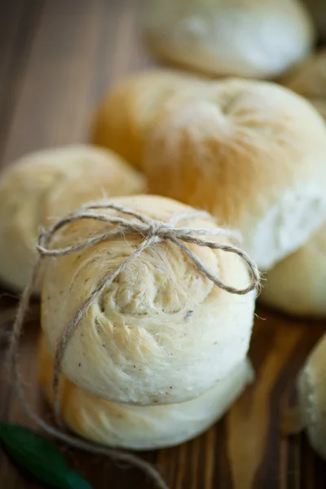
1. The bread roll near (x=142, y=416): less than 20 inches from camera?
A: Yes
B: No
A
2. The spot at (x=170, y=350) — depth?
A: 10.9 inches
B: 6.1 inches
A
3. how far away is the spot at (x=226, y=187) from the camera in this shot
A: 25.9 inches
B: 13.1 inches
B
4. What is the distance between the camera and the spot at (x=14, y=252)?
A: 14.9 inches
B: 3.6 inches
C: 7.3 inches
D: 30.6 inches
A
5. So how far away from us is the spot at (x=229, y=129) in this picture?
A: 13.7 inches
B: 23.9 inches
A
